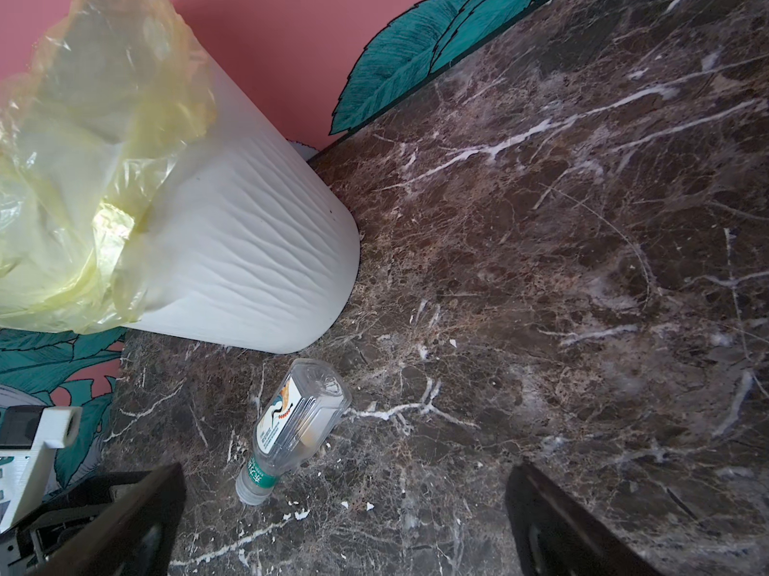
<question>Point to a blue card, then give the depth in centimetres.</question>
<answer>not in this picture</answer>
